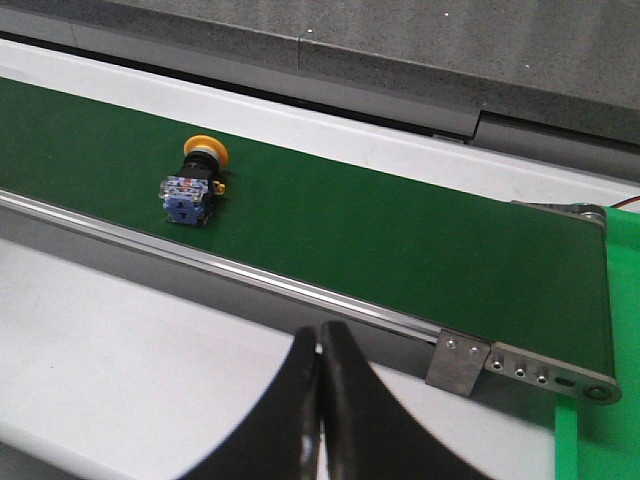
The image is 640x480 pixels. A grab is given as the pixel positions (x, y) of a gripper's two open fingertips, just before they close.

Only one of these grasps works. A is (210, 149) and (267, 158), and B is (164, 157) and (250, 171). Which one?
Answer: B

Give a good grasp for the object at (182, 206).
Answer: [[158, 218], [232, 160]]

